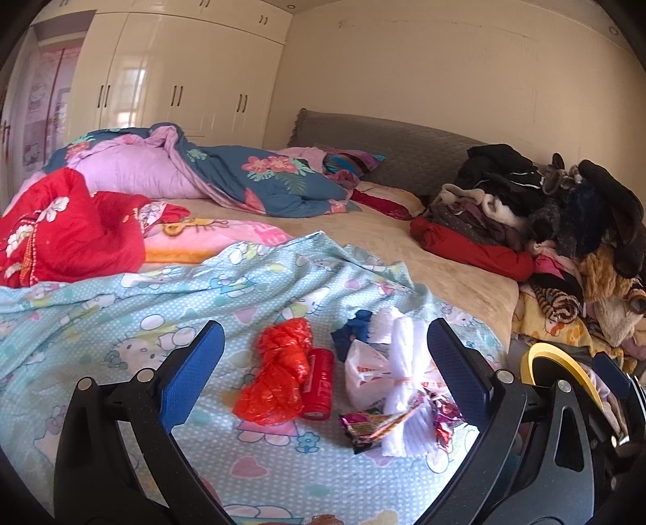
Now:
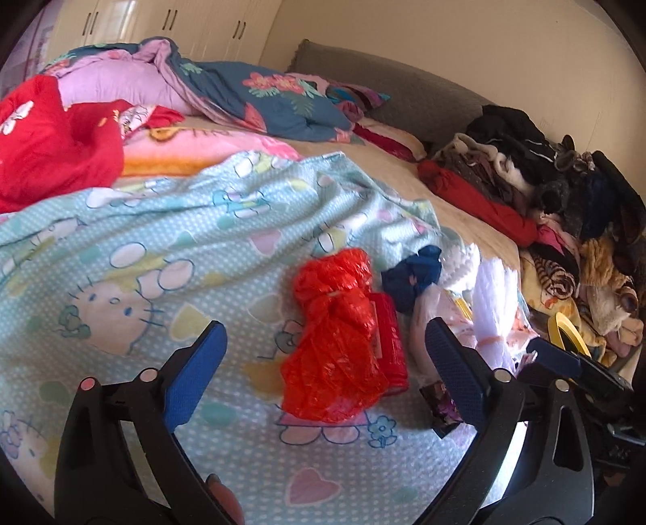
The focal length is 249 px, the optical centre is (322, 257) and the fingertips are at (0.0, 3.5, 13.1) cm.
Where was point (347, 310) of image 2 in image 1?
[284, 359]
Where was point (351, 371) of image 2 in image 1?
[281, 397]
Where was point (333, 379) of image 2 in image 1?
[269, 401]
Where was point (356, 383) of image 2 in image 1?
[283, 404]
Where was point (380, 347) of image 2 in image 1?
[310, 385]
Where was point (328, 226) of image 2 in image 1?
[294, 300]
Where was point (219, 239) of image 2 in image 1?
[213, 313]
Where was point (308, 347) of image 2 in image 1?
[258, 381]
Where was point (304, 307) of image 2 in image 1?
[263, 358]
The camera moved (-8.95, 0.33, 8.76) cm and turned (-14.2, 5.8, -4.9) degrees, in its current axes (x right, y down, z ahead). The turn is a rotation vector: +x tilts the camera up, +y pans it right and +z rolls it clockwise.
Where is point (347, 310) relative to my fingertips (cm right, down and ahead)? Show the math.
Same point in image 1: (284, 359)
Lens distortion: small
With the camera's turn undone = (284, 359) rotated by (14.2, -5.8, 4.9) degrees = (255, 289)
Parallax in x = 255 - 347 = -92 px
Pixels from centre = 255 - 322 = -67 px
Depth = (focal length * move right - pixels from centre * move ahead) / parallax = (249 * (-8.95) - (-67) * 8.76) / (-92) = (-2228.55 - (-586.92)) / (-92) = -1641.63 / (-92) = 17.8 cm
Right of the camera = (x - centre x) * depth / focal length = (347 - 322) * 17.8 / 249 = 1.8 cm
Down from the camera = (y - centre y) * depth / focal length = (310 - 257) * 17.8 / 249 = 3.8 cm
From the fingertips = (right, down, depth) - fingertips = (1.8, 3.8, 17.8) - (0.0, 3.5, 13.1) = (1.8, 0.3, 4.7) cm
If I closed now, would that point be between the fingertips? no
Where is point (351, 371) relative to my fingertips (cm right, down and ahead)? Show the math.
Same point in image 1: (281, 397)
Lens distortion: too large to triangulate
Depth by eye ~ 14.4 cm
Right of the camera ~ 1.8 cm
Down from the camera ~ 7.2 cm
From the fingertips = (right, down, depth) - fingertips = (1.8, 7.2, 14.4) - (0.0, 3.5, 13.1) = (1.8, 3.7, 1.3) cm
If I closed now, would that point be between the fingertips? no
